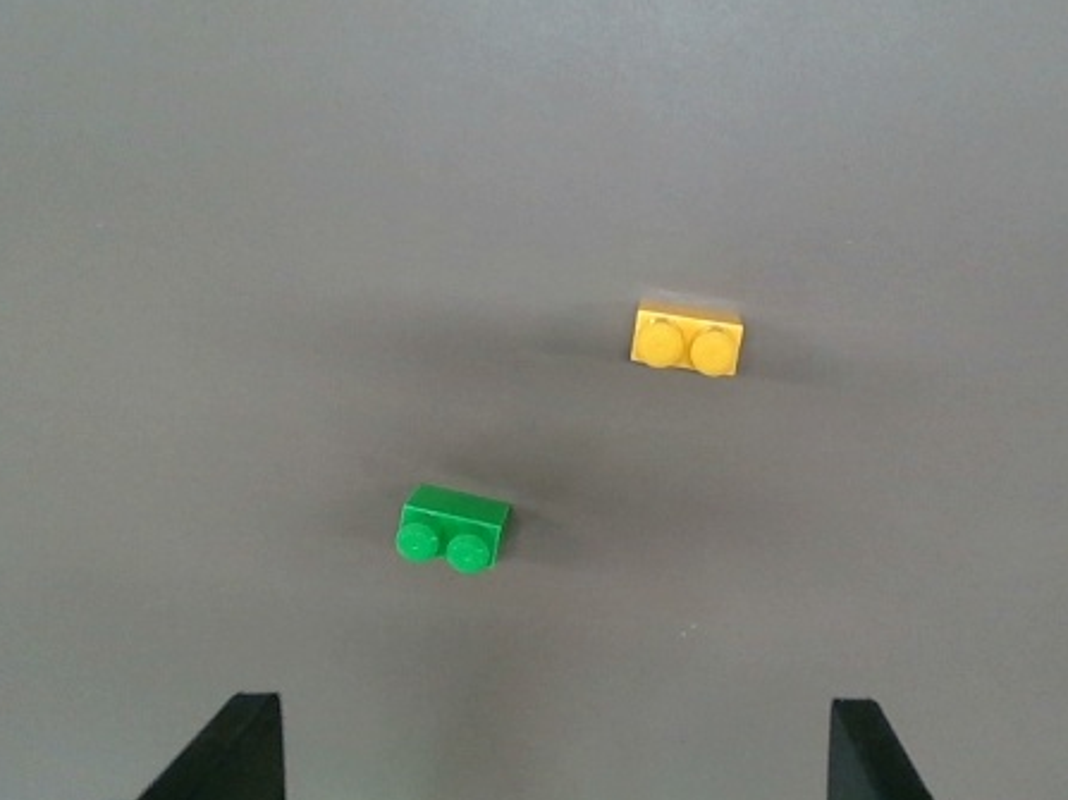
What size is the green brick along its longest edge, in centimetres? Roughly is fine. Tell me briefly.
Around 6 centimetres long.
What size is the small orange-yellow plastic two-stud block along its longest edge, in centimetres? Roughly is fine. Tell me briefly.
Around 6 centimetres long.
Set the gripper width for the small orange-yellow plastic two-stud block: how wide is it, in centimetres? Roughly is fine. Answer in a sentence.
I'd put it at 4 centimetres.
